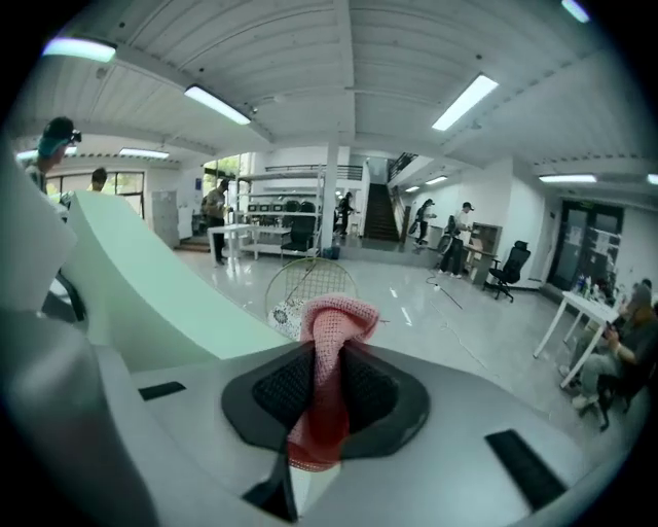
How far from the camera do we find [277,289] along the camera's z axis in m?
2.173

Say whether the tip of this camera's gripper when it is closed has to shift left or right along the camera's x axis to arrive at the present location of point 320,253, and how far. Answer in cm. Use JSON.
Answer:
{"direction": "left", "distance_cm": 23.0}

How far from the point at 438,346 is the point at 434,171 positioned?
16.634 ft

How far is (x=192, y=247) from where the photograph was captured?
3.529 metres

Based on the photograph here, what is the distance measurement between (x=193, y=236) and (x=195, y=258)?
7.061 ft

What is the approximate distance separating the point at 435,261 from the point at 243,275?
4.285m

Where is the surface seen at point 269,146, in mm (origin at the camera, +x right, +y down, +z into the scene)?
(-1445, -2829, 3054)

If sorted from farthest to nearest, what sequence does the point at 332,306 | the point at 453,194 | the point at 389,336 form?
the point at 453,194, the point at 389,336, the point at 332,306

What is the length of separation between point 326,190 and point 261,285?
2434 mm

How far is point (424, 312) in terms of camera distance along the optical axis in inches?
70.70

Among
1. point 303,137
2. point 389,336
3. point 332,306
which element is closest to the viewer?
point 332,306

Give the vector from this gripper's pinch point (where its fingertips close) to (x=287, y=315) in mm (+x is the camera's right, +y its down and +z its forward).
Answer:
(-232, 228, 720)

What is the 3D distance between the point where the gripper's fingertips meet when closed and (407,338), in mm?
1654

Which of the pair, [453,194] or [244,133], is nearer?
[244,133]

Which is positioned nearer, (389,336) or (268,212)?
(389,336)

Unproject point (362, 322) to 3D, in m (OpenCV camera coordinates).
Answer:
(0.022, 0.040, 0.104)

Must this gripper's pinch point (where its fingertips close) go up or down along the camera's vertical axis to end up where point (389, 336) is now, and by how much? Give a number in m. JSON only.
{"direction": "down", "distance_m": 0.661}

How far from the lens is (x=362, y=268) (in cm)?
322.5

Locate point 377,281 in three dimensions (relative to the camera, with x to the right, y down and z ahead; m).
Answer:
(0.830, 0.290, 2.641)

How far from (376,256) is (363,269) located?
74.7 cm

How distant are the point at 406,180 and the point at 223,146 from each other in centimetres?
592.2

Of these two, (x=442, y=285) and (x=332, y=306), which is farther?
(x=442, y=285)

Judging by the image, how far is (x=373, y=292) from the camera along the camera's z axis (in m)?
2.255

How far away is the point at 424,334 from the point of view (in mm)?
1430

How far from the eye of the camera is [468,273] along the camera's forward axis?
290.1 centimetres

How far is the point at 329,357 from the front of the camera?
91 mm

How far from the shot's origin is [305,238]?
116.68 inches
